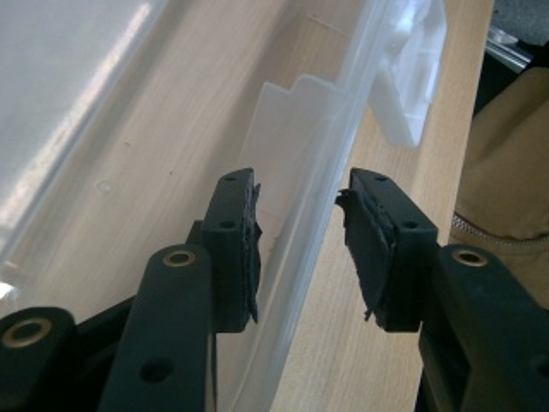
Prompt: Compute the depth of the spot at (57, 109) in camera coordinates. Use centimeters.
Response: I'd estimate 17.3 centimeters.

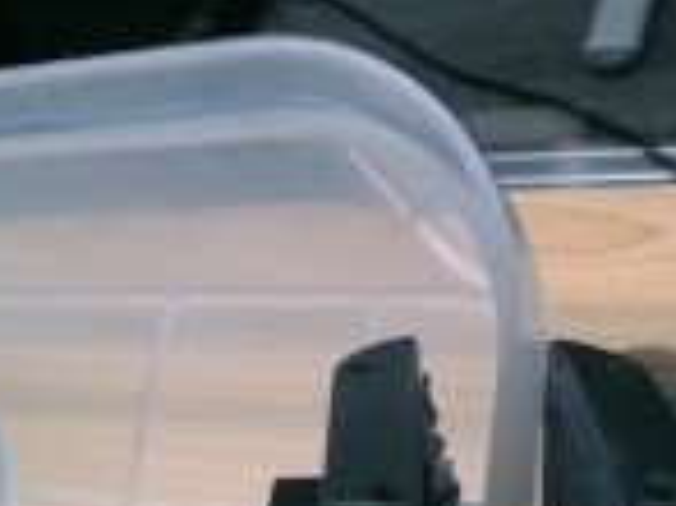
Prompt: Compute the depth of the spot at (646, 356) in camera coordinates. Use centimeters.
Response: I'd estimate 26.7 centimeters.

